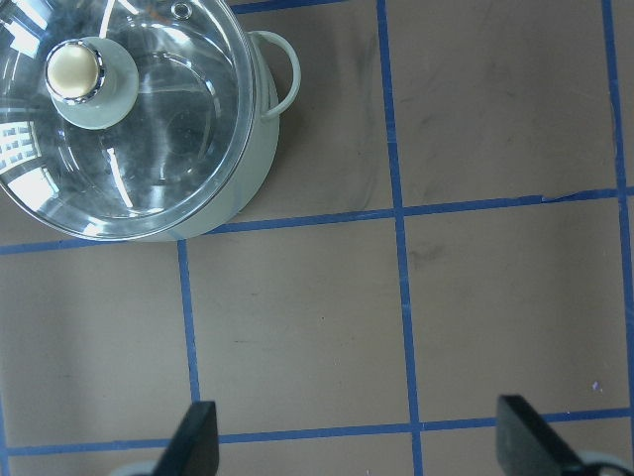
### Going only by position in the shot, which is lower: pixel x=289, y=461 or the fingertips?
pixel x=289, y=461

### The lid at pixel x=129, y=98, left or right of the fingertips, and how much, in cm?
16 centimetres to the left

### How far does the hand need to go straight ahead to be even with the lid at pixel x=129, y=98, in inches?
8 inches

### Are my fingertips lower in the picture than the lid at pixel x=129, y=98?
yes

